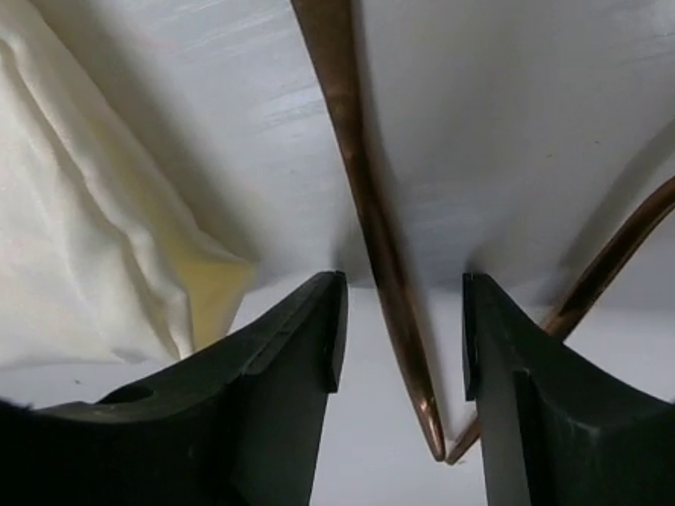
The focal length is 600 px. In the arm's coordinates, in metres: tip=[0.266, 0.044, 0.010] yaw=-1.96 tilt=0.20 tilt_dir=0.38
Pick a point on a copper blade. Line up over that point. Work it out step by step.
Copper blade: at (324, 17)
Where the gripper would land: (402, 286)
Gap right in the image ≈ -0.011 m
Gap up in the image ≈ 0.070 m
Image right, in the arm's axes = (cos(yaw), sin(yaw)) = (cos(-1.96), sin(-1.96)) = (-0.379, -0.925)
Image up, in the arm's axes = (-sin(yaw), cos(yaw)) = (0.925, -0.379)
Move = gap right × image right + gap up × image up = -0.011 × (-0.379, -0.925) + 0.070 × (0.925, -0.379) = (0.069, -0.016) m
New position = tip + move = (0.266, 0.044) + (0.069, -0.016) = (0.335, 0.028) m
Distance to move = √(0.069² + (-0.016)²) = 0.071 m
Lined up before moving (within 0.02 m)? 0.071 ≥ 0.02, so no
